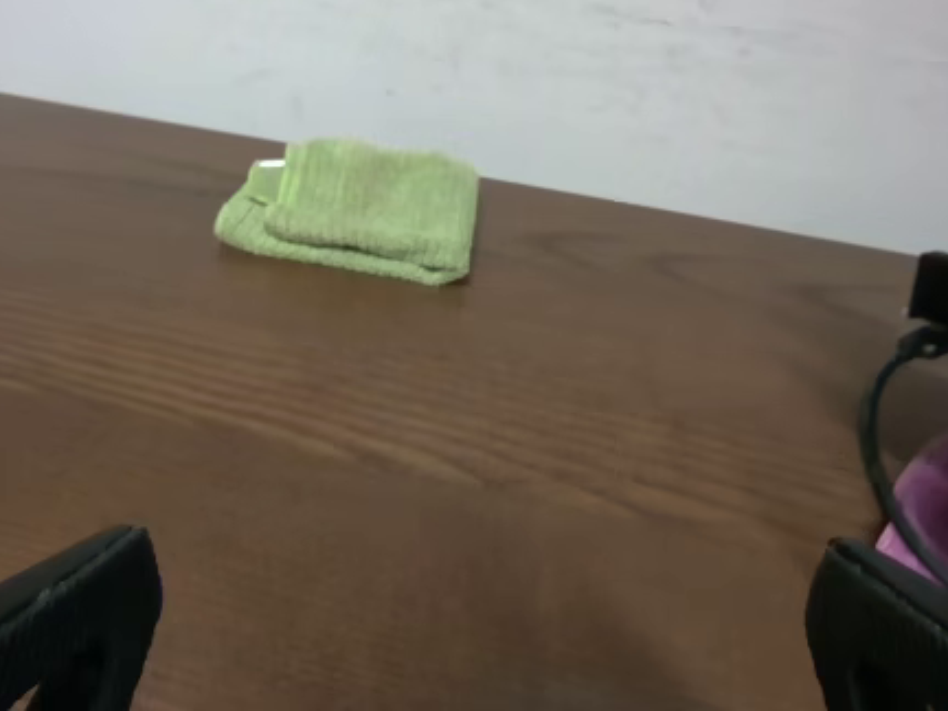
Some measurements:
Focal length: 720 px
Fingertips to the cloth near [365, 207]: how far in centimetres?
40.9

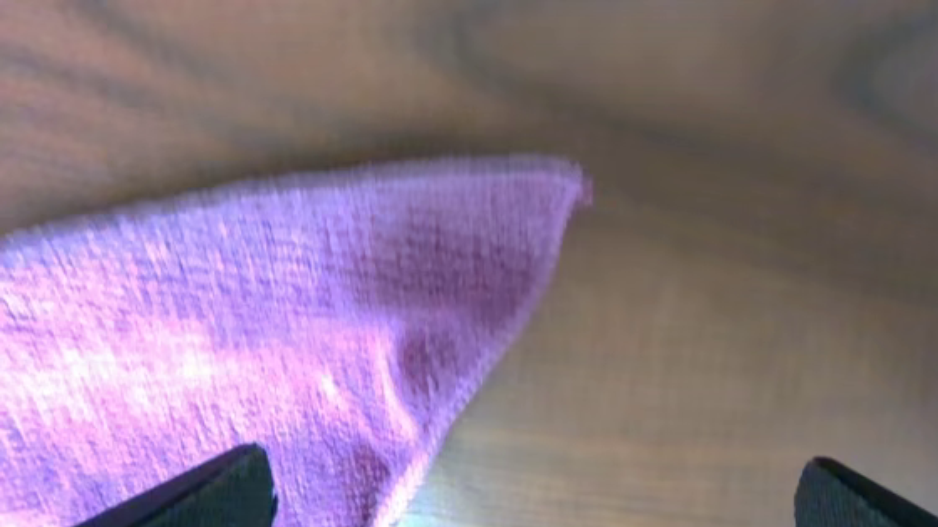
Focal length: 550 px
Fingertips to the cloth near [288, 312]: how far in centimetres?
10.3

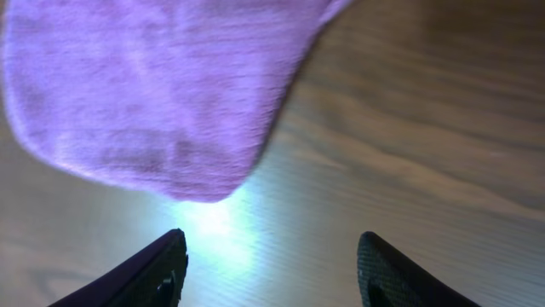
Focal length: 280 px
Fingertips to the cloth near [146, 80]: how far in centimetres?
17.0

